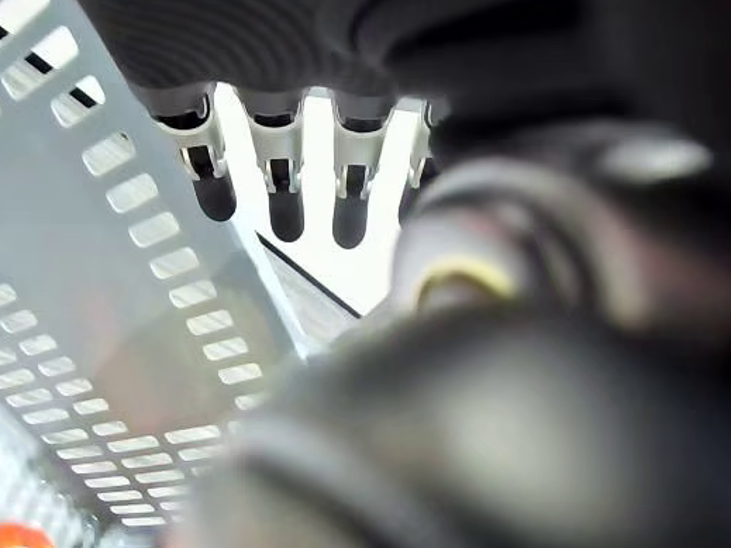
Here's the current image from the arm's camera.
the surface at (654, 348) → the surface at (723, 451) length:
0.7 inches.
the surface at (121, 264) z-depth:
6.8 inches.
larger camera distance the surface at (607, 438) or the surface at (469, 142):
The surface at (469, 142).
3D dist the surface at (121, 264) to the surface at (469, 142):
5.7 inches.
